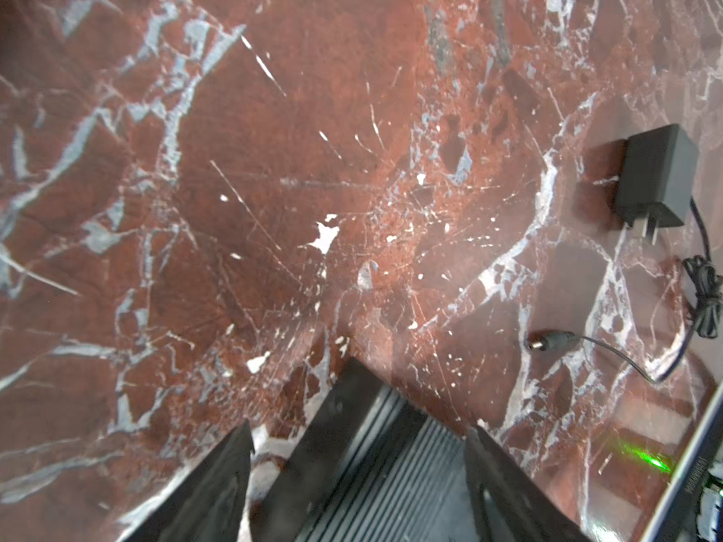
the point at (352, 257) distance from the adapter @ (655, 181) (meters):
0.190
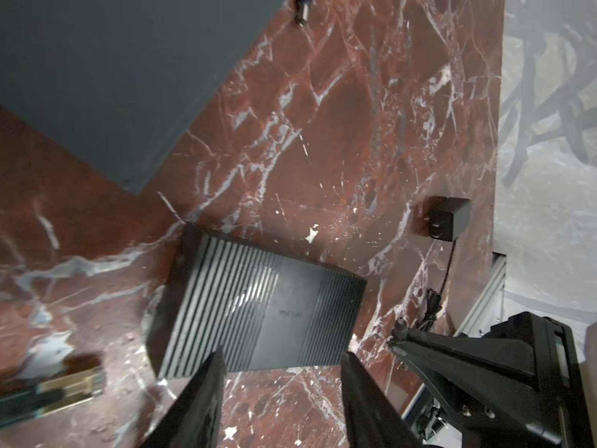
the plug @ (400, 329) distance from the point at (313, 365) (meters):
0.069
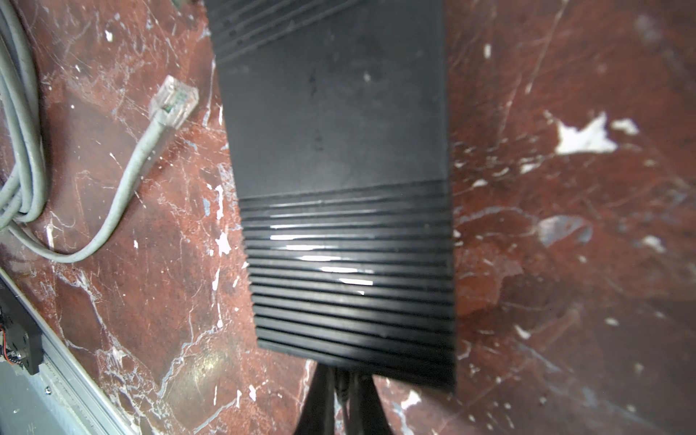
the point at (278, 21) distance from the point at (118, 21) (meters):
0.131
